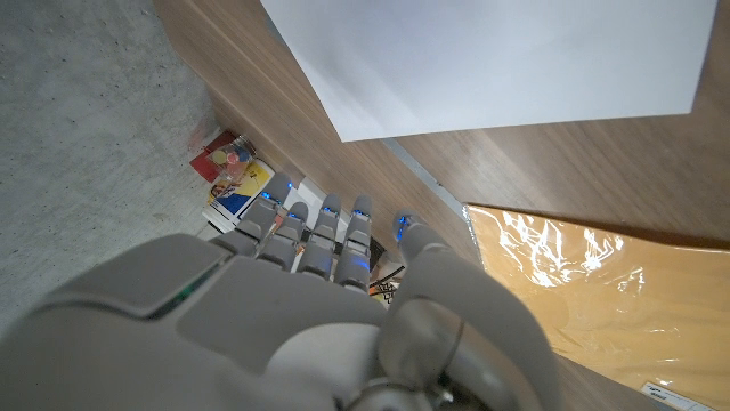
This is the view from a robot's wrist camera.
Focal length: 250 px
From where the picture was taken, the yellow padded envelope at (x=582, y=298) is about 25.4 cm away.
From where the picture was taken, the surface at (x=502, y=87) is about 16.6 cm away.
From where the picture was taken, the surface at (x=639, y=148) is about 14.6 cm away.
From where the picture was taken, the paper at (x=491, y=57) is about 15.8 cm away.
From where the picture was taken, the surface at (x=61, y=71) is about 34.5 cm away.
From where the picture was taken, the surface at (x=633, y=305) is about 22.1 cm away.
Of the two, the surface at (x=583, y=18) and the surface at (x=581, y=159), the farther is the surface at (x=581, y=159).
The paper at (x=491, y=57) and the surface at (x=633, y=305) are 23.6 cm apart.
